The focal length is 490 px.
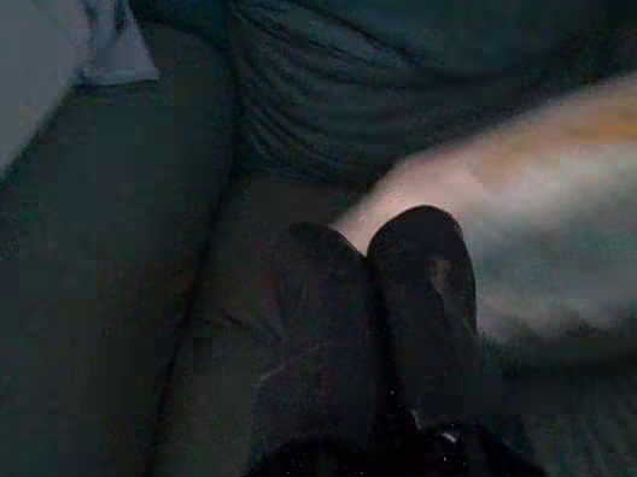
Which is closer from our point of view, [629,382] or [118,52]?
[629,382]

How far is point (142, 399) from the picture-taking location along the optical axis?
361 millimetres

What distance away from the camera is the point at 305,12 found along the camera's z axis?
55.3 cm

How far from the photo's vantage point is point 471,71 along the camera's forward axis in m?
0.579

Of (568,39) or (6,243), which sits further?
(568,39)

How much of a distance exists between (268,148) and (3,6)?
0.317 m

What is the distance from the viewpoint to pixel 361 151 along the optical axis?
61.0 centimetres

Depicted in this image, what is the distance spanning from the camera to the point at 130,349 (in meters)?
0.363

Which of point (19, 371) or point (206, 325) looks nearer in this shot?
point (19, 371)

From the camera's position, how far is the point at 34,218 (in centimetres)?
37.0

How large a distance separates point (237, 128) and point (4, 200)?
305mm

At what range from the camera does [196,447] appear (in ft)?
1.208

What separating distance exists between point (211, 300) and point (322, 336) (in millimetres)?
435

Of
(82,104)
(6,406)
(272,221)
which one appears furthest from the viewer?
(272,221)

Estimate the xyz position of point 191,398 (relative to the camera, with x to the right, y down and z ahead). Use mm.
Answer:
(-101, 127, 395)

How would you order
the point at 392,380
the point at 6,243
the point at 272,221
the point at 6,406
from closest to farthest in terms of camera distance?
the point at 392,380
the point at 6,406
the point at 6,243
the point at 272,221

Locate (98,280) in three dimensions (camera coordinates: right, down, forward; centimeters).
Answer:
(-16.0, 3.1, 36.5)

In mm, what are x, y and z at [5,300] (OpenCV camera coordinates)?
(-204, 41, 327)

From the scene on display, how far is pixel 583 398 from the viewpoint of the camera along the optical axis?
42.8 cm

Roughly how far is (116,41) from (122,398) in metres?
0.360

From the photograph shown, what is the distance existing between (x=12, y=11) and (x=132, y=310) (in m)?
0.247

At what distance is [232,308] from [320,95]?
0.902 feet

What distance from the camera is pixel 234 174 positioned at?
63.1cm
